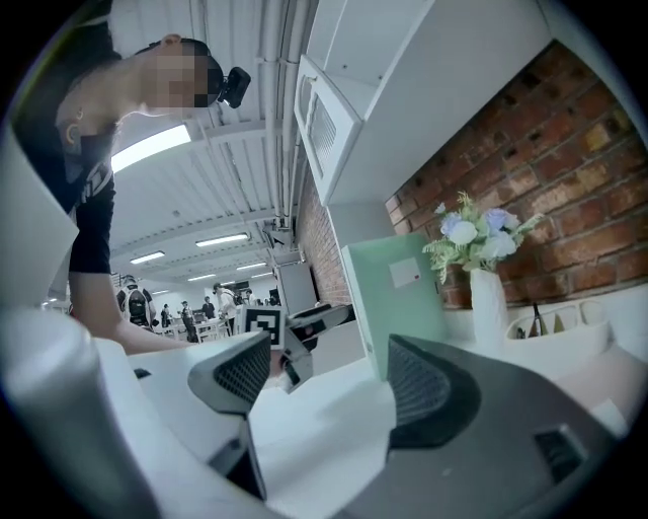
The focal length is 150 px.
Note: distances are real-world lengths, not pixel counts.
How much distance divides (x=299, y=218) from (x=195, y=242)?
91.89 inches

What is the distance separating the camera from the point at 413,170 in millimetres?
386

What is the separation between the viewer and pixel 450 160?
1.064ft

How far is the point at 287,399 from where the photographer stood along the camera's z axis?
28.1 centimetres

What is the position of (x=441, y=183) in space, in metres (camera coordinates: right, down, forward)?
(0.348, -0.233, 0.375)

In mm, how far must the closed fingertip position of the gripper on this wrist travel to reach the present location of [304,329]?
143

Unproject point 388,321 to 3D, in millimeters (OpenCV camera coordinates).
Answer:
(134, 137, 315)

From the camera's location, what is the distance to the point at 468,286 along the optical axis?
0.356 m

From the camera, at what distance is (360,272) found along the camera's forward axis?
32.4cm

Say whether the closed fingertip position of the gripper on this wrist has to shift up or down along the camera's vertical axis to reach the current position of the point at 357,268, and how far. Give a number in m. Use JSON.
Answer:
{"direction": "up", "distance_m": 0.036}

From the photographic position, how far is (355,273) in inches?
12.67

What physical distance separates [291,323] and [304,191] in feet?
7.335

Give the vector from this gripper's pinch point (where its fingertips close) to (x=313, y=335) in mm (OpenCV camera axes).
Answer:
(-17, 71, 132)

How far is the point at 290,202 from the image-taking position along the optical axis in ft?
7.964

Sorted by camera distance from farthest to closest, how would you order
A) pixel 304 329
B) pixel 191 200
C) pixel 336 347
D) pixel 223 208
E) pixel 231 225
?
pixel 231 225
pixel 223 208
pixel 191 200
pixel 336 347
pixel 304 329

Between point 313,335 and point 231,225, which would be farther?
point 231,225

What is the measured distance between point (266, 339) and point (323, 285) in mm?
1989

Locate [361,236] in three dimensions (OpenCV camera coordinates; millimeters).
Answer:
(112, -78, 493)

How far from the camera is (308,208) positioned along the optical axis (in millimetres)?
2099

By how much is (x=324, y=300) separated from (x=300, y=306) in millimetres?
439

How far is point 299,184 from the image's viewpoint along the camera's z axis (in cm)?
222.2

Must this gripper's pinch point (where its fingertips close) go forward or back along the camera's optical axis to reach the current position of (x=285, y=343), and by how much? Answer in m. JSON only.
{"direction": "forward", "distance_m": 0.099}

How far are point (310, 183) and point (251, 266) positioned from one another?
2.906 metres

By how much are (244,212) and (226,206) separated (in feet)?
1.375

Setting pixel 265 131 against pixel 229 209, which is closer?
pixel 265 131

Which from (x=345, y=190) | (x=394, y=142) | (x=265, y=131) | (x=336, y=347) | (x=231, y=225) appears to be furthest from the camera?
(x=231, y=225)

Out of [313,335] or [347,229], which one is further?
[347,229]
